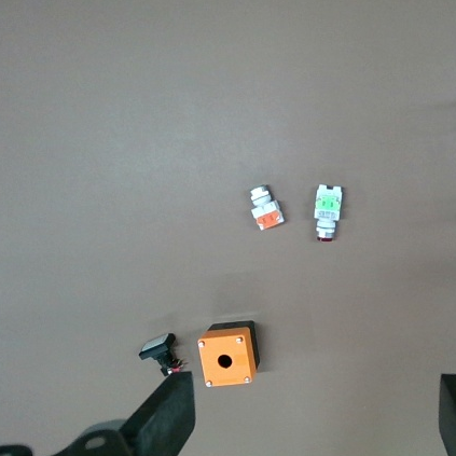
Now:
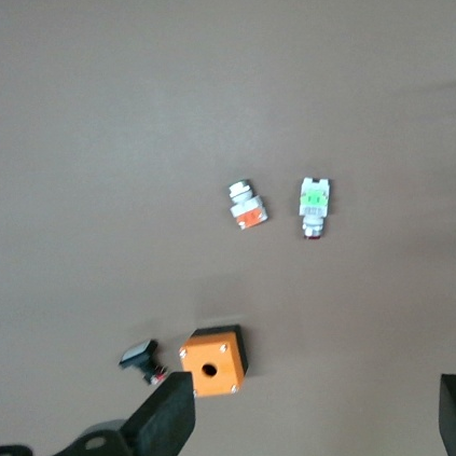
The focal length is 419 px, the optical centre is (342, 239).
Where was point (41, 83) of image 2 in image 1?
[85, 94]
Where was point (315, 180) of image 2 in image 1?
[329, 187]
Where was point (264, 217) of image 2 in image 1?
[281, 219]
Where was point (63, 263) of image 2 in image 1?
[92, 258]
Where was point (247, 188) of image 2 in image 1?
[266, 192]
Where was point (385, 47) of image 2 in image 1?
[396, 70]
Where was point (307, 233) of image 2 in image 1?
[321, 235]
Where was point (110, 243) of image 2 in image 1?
[137, 240]
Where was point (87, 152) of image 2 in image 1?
[122, 156]
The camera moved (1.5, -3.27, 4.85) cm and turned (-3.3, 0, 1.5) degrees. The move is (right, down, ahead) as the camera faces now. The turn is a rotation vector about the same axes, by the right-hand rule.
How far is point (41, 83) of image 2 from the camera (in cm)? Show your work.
Match in image 1: (85, 94)
Lens distortion: small
Without the rotation = (85, 94) rotated by (3.3, 0, -1.5) degrees = (75, 73)
Disparity in x = 75 − 41 = 34 px
Pixels from centre = 75 − 342 = -267 px
Depth = (focal length × move right − pixels from centre × move ahead) / disparity = (419 × 1.5 − (-267) × 4.85) / 34 = (628.5 − (-1294.95)) / 34 = 1923.45 / 34 = 56.6 cm
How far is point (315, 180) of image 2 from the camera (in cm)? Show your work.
Match in image 1: (329, 187)
Lens distortion: small
Without the rotation = (329, 187) rotated by (3.3, 0, -1.5) degrees = (327, 163)
Disparity in y = 163 − 180 = -17 px
Pixels from centre = 163 − 239 = -76 px
Depth = (focal length × move down − pixels from centre × move ahead) / disparity = (419 × (-3.27) − (-76) × 4.85) / (-17) = (-1370.13 − (-368.6)) / (-17) = -1001.53 / (-17) = 58.9 cm
